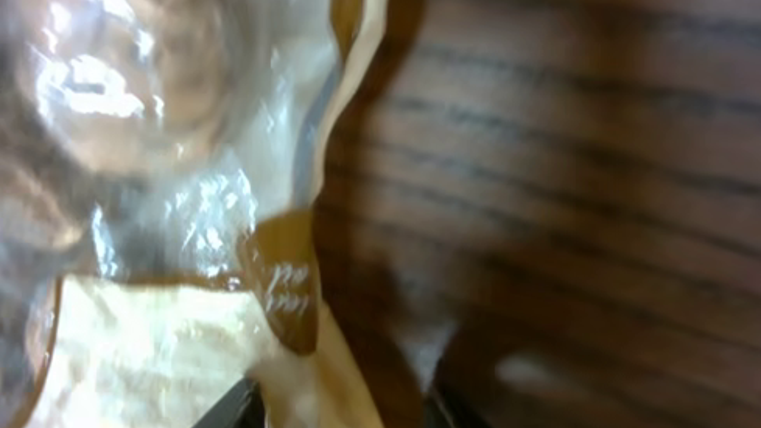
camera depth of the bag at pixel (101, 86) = 0.100 m.
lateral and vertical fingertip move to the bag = 0.048 m left / 0.054 m up.
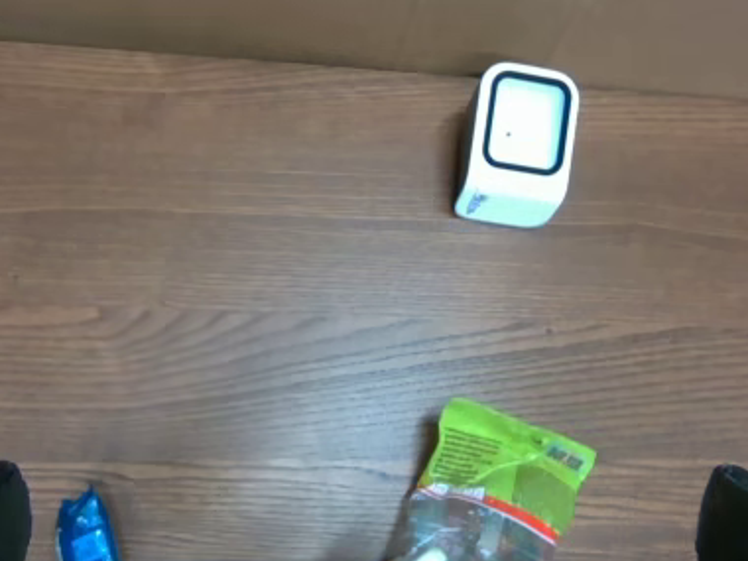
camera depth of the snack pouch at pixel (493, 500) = 0.502 m.
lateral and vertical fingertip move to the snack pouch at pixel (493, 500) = 0.105 m right / 0.309 m down.
